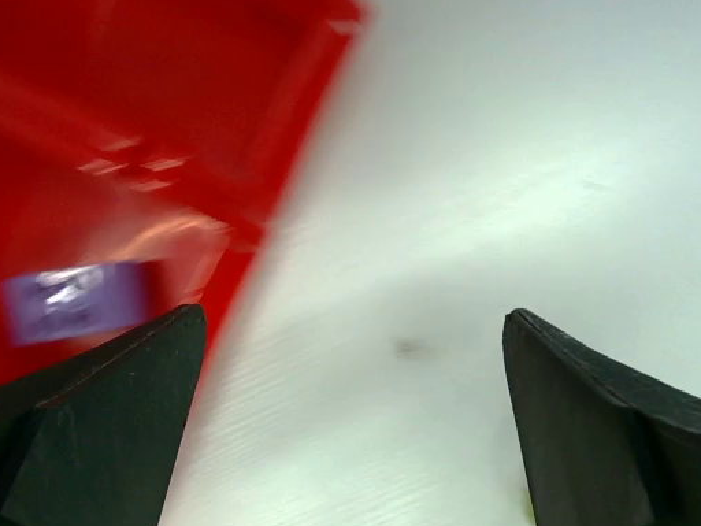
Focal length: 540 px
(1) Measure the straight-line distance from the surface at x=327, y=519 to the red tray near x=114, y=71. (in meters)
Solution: 0.271 meters.
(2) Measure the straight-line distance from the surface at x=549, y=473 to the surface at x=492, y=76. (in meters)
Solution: 0.247 meters.
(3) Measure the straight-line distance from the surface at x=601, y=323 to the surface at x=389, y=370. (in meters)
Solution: 0.126 meters.
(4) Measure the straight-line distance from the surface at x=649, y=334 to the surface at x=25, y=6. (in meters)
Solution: 0.388 meters.
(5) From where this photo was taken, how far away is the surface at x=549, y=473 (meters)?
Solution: 0.108 meters.
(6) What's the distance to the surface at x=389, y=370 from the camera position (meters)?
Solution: 0.299 meters.
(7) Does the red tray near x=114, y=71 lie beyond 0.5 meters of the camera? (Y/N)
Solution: N.
